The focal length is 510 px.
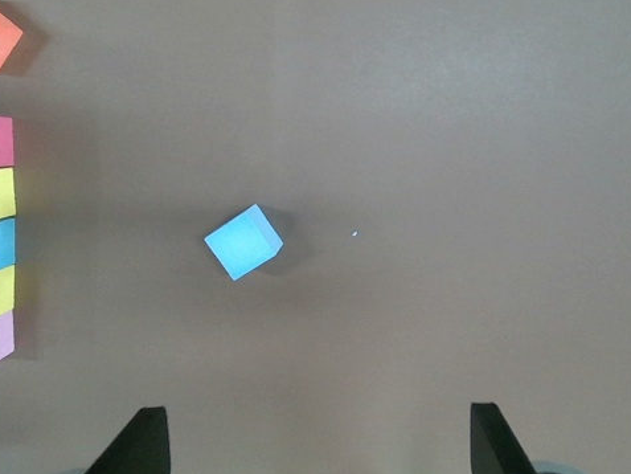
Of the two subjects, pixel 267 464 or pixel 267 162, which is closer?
pixel 267 162

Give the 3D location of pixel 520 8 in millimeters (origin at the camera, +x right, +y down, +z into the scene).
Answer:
(235, -262, 563)

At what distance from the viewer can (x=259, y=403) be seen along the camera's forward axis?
696mm

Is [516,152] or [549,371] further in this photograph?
[549,371]

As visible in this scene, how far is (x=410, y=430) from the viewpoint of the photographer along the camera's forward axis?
0.685 m

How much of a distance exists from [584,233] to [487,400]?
9.87 inches

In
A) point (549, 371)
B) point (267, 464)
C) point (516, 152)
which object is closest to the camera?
point (516, 152)

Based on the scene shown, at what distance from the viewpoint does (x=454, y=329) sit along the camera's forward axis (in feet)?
2.131

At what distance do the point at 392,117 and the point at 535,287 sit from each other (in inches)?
11.00

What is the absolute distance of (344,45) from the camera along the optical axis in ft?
1.939

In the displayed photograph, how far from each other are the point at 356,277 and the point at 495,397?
0.811 ft

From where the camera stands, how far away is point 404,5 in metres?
0.575

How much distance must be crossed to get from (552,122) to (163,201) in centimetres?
48.3

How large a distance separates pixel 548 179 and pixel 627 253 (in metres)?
0.140

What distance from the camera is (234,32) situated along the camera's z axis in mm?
600

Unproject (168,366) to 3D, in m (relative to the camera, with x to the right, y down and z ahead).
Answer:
(-0.194, 0.171, 0.697)

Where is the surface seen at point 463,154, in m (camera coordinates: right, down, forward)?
(0.179, -0.099, 0.603)

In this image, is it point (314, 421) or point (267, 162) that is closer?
point (267, 162)

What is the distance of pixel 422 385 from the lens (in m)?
0.670

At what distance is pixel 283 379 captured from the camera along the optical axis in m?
0.686

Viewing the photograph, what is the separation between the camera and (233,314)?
2.209ft

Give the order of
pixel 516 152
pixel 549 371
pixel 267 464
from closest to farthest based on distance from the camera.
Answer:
pixel 516 152
pixel 549 371
pixel 267 464

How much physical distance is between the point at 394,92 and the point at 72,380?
569mm
